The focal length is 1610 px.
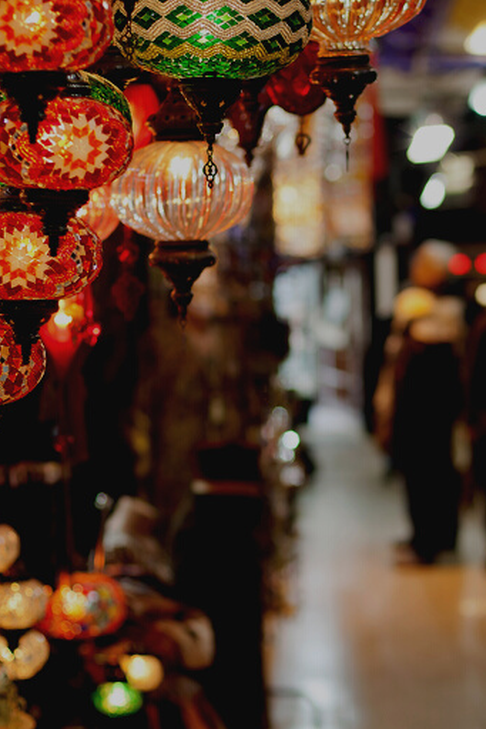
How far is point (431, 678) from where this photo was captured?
6816 mm

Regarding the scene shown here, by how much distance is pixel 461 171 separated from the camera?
18127 millimetres

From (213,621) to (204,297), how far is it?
167cm

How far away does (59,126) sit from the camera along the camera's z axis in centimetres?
195

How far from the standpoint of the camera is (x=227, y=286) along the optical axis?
277 inches

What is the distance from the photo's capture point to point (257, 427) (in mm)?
7178

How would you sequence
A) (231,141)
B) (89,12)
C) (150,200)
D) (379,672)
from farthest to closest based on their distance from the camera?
1. (379,672)
2. (231,141)
3. (150,200)
4. (89,12)

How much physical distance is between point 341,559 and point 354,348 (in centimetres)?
863

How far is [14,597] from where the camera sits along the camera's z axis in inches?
132

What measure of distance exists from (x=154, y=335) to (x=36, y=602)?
2.09 metres

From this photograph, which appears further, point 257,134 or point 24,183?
point 257,134

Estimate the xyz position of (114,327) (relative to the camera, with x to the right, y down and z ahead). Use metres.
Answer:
(-0.33, -0.10, 4.15)

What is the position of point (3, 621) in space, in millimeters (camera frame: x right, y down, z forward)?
(-493, 529, 3385)

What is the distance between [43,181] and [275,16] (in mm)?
373

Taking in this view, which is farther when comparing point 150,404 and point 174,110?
point 150,404

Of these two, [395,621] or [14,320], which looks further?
[395,621]

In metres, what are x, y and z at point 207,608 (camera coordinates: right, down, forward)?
(-0.11, 0.79, 5.25)

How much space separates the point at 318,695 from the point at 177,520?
45.3 inches

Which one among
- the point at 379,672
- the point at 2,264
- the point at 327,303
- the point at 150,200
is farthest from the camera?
the point at 327,303

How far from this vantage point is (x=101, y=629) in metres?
3.75

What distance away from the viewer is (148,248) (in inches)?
112

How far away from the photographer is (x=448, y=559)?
9552 mm

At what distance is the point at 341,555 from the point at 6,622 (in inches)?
253
